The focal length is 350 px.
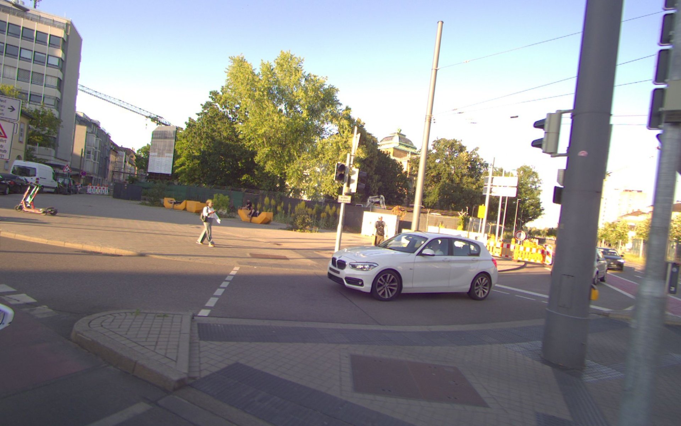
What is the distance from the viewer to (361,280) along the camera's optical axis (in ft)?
22.9

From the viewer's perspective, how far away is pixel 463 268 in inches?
313

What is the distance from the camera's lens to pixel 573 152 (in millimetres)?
4566

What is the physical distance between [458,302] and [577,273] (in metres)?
3.69

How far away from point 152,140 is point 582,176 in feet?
172

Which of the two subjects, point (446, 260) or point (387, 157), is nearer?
point (446, 260)

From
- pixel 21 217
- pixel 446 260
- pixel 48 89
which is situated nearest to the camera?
pixel 446 260

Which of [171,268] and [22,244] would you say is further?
[22,244]

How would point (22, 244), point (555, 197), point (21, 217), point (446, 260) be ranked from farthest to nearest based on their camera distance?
point (21, 217) → point (22, 244) → point (446, 260) → point (555, 197)

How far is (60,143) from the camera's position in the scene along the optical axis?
62.0 metres

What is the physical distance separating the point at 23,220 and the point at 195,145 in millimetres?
45892

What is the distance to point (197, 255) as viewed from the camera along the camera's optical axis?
10.5 metres

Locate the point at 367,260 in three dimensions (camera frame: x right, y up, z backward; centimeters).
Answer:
(51, -74, -716)

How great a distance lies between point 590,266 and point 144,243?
11.8 meters

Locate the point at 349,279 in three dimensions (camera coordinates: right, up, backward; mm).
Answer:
(153, -1116, -7173)

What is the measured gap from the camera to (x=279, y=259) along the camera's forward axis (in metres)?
11.9

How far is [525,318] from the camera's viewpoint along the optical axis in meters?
7.07

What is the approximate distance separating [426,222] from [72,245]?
23.1m

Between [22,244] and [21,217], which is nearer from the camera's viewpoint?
[22,244]

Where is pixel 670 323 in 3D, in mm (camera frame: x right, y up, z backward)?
(2041, -605, -2178)

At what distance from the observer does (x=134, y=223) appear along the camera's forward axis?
1784cm

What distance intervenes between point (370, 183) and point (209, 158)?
90.2ft

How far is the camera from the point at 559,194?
4.79 meters
